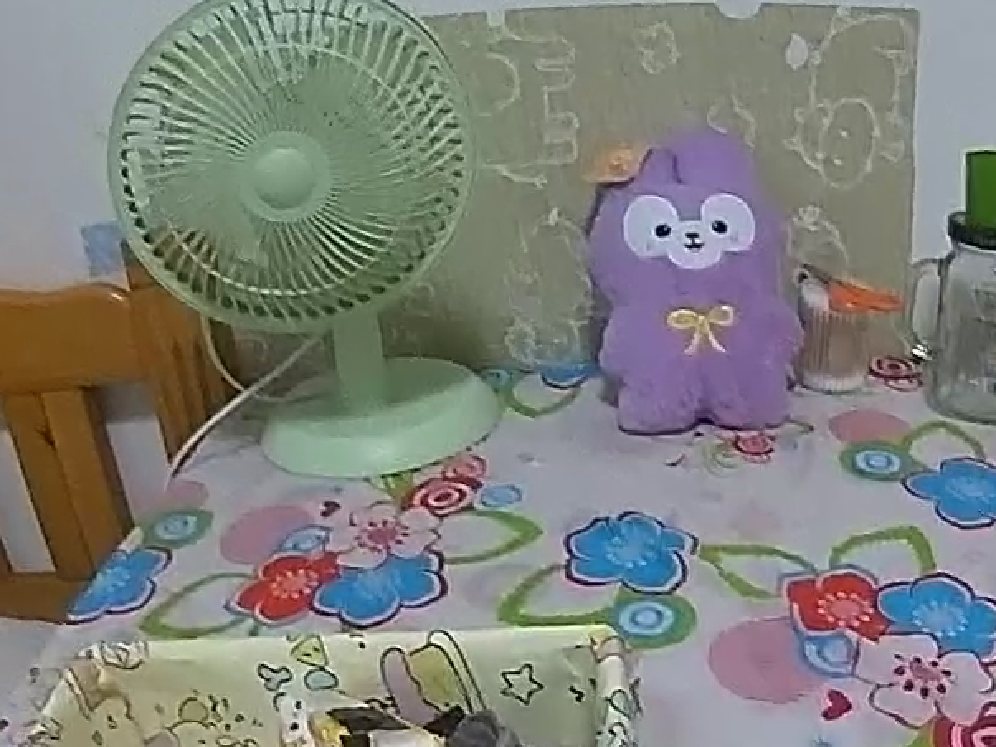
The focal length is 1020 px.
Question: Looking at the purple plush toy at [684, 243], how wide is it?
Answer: around 5.2 inches

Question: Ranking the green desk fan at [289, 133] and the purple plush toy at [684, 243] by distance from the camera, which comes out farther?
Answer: the purple plush toy

